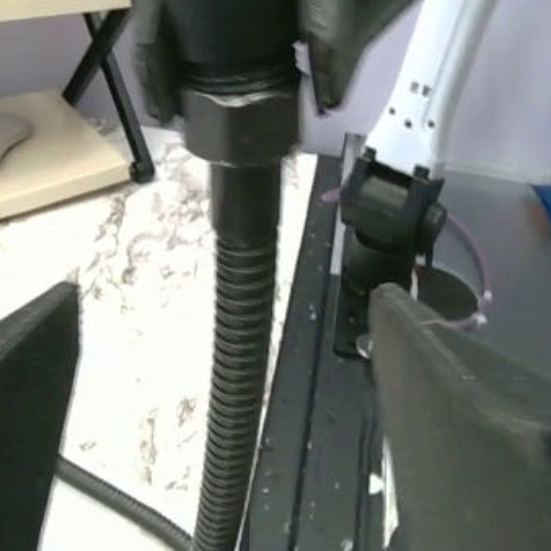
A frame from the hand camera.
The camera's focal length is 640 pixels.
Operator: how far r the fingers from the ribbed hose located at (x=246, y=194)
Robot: 42 mm
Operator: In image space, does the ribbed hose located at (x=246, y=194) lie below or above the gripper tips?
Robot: above
